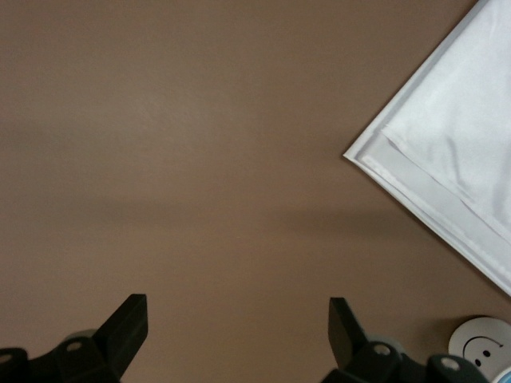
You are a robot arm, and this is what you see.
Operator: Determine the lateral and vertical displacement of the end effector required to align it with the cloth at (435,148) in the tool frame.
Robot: Shift 23.1 cm right and 10.1 cm up.
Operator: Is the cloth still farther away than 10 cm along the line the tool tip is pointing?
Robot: yes
